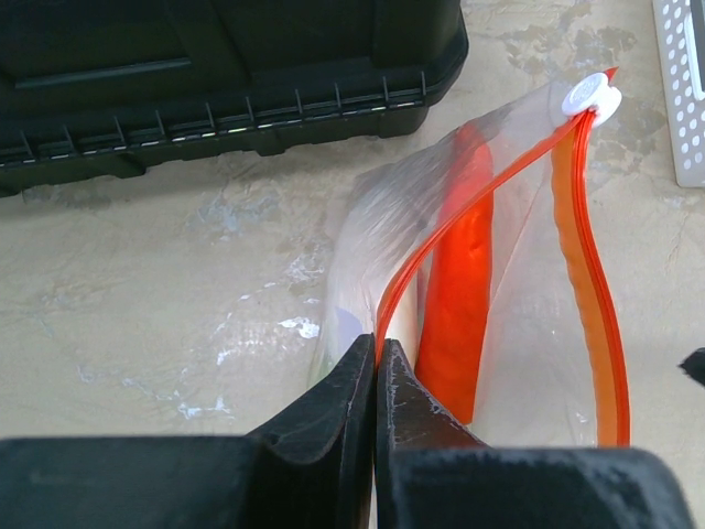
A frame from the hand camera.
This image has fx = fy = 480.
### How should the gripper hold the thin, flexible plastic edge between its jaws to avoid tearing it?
Grip gently, without yanking

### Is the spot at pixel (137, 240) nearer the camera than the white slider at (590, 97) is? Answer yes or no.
no

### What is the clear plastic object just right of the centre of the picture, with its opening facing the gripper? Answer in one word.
Bag

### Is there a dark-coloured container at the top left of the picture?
Yes, a dark container is there.

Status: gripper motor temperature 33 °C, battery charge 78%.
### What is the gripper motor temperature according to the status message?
The gripper motor temperature is 33 °C.

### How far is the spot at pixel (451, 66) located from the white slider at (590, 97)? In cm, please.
19.0

